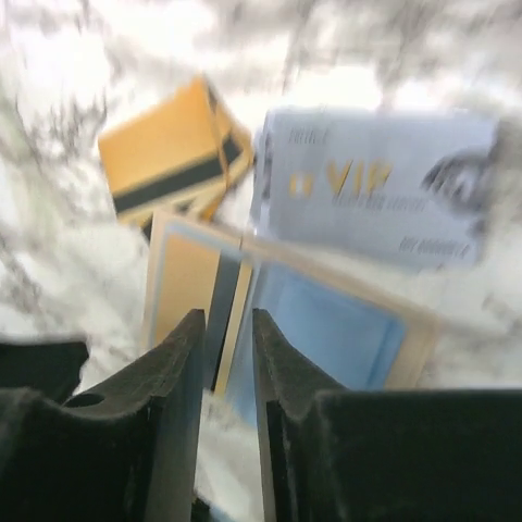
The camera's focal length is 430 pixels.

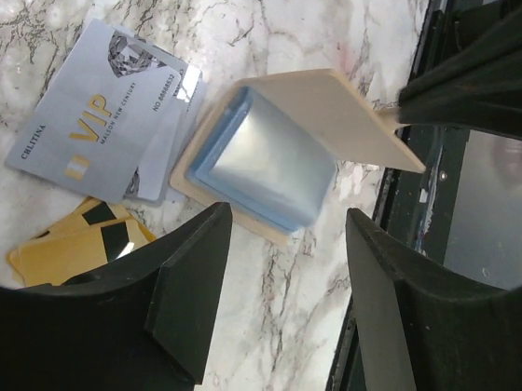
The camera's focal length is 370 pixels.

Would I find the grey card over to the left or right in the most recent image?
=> left
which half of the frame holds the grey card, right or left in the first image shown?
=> right
